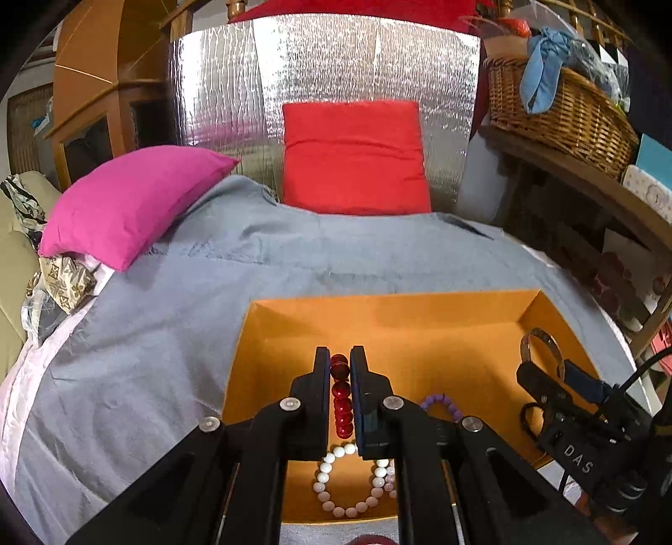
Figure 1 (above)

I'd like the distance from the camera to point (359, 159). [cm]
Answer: 61.4
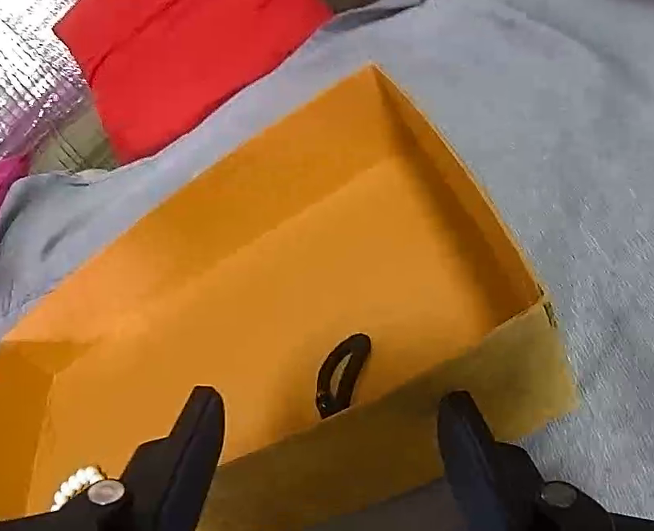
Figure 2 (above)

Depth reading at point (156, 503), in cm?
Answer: 7.5
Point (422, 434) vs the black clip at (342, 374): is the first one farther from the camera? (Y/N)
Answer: N.
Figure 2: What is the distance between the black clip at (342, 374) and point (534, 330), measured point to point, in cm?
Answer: 10.9
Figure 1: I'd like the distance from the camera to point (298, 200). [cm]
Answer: 61.0
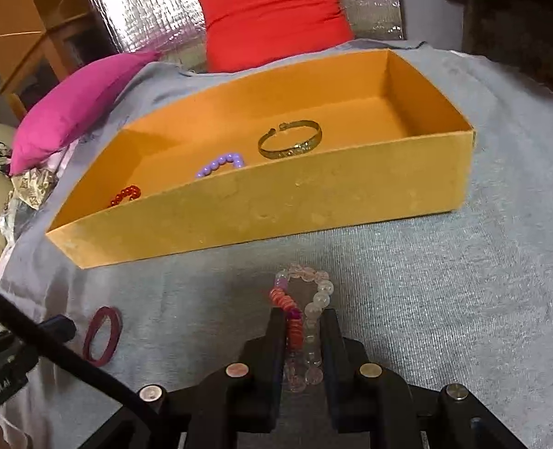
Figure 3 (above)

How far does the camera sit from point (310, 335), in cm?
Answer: 11.4
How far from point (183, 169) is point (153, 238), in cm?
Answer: 13.1
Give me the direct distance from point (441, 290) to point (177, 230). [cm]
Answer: 17.6
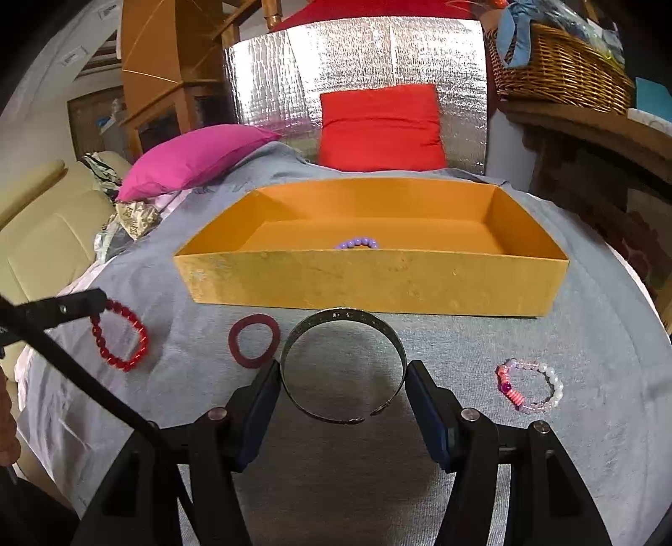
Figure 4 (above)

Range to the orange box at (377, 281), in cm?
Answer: 19.3
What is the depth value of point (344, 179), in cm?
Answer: 33.1
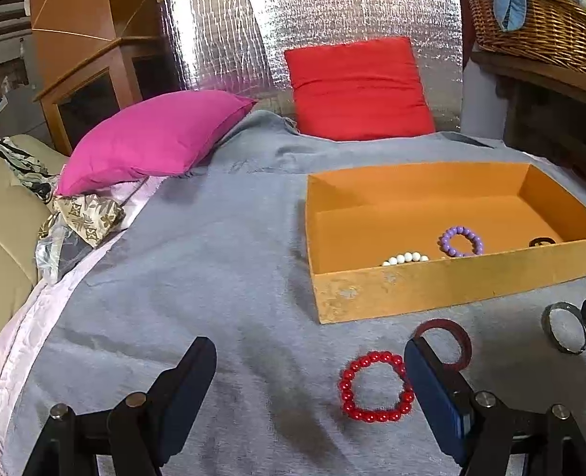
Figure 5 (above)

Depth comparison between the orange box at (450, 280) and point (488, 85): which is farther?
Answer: point (488, 85)
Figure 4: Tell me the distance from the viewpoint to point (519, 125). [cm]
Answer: 63.2
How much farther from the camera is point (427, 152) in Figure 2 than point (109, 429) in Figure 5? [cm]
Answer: 20.8
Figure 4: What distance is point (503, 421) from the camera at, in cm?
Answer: 12.9
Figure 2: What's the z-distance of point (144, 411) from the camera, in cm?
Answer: 27.5
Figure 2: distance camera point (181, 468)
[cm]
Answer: 8.5
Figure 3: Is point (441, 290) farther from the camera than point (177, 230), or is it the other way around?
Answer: point (177, 230)
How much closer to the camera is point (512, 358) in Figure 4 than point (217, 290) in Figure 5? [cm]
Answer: 15.4
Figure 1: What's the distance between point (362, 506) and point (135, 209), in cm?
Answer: 44.3
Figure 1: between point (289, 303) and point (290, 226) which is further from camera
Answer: point (290, 226)
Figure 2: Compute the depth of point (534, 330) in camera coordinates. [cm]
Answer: 11.4
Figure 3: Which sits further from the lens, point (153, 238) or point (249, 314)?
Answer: point (153, 238)
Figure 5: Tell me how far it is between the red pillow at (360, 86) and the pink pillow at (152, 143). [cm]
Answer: 60.2
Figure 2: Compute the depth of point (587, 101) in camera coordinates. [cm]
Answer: 22.8
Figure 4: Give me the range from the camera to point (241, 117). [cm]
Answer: 82.4
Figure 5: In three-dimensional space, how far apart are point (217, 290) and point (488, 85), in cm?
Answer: 114.5
